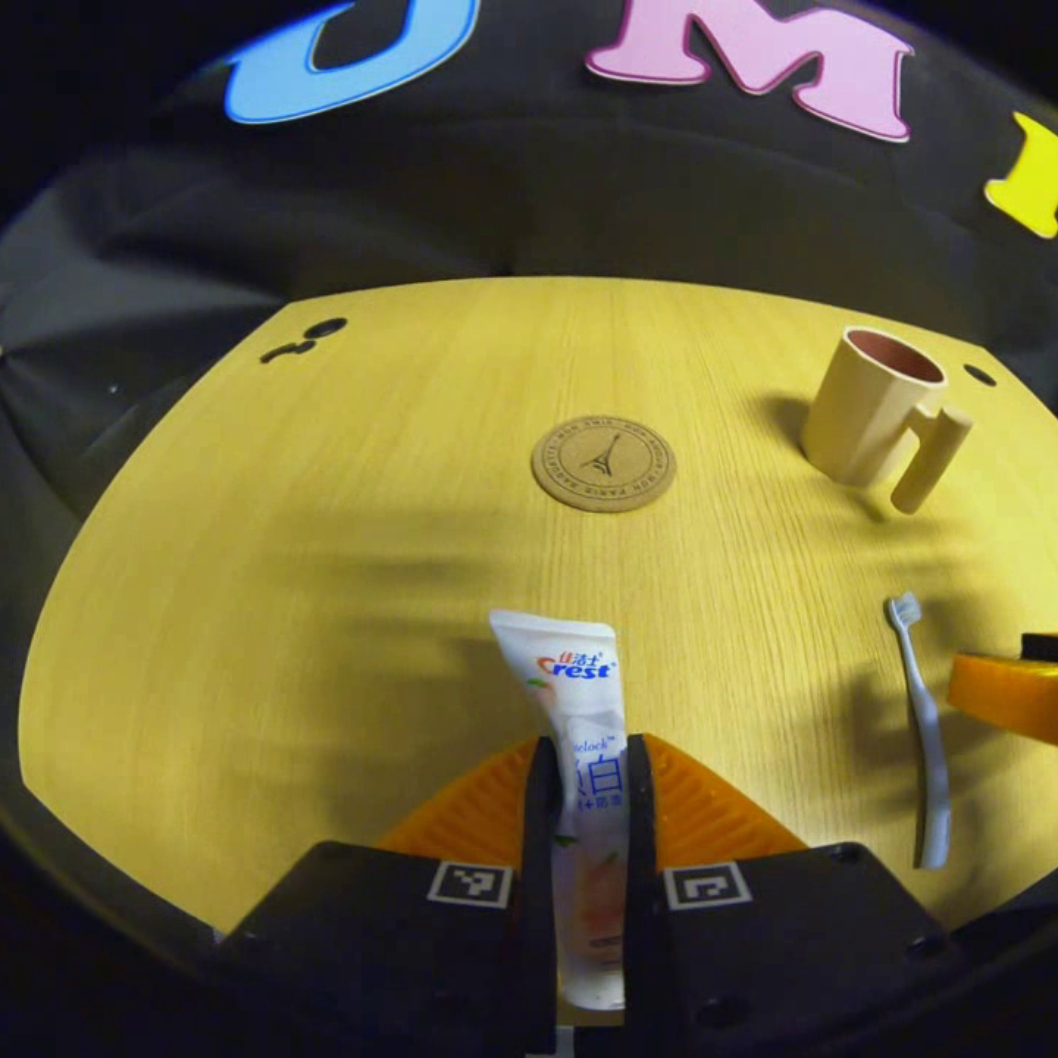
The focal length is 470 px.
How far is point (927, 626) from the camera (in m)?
0.233
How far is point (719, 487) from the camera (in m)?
0.295
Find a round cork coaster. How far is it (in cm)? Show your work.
Pixel: (600, 457)
Edge pixels: (532, 464), (673, 464)
Apparent size = 673 - 532 = 141 px
Physical size ≈ 9.3 cm
Distance from the camera = focal length × physical size / apparent size = 470 × 9.3 / 141 = 31.0 cm
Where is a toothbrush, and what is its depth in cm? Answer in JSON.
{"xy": [907, 612], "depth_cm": 23.3}
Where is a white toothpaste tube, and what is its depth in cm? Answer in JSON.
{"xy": [560, 651], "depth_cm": 13.8}
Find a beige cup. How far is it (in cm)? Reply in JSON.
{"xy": [886, 384], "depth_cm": 22.0}
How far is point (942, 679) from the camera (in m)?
0.211
